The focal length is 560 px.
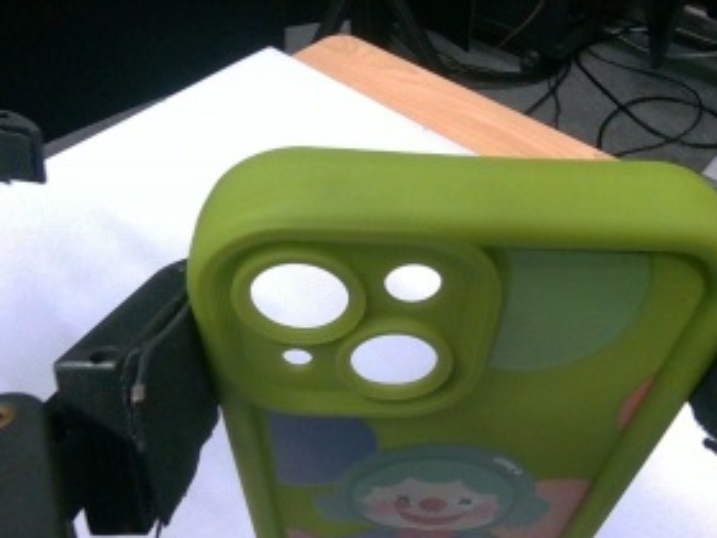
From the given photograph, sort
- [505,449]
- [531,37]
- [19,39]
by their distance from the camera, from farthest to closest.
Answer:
1. [531,37]
2. [19,39]
3. [505,449]

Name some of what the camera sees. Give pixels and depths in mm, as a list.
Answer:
- case (467,331): 75 mm

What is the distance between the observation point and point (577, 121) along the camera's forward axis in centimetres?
149.5

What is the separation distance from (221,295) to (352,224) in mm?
21

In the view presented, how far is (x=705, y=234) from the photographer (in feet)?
0.208

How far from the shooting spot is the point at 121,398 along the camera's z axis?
0.209 ft

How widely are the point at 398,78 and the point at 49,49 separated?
0.710 m

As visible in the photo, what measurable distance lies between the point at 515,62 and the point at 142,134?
1.438 meters

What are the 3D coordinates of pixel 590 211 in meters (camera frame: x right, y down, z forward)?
(0.028, -0.007, 0.065)

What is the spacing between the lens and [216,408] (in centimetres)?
8.8

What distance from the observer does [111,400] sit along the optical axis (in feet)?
0.210

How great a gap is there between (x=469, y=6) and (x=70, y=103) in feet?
3.172

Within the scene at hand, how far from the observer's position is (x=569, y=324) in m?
0.075

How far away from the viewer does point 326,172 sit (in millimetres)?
70

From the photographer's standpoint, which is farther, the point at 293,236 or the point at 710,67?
the point at 710,67

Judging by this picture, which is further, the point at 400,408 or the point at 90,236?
the point at 90,236

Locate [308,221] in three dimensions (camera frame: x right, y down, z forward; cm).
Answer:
(-0.6, -0.6, 6.6)

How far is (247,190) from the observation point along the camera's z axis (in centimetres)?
7.0
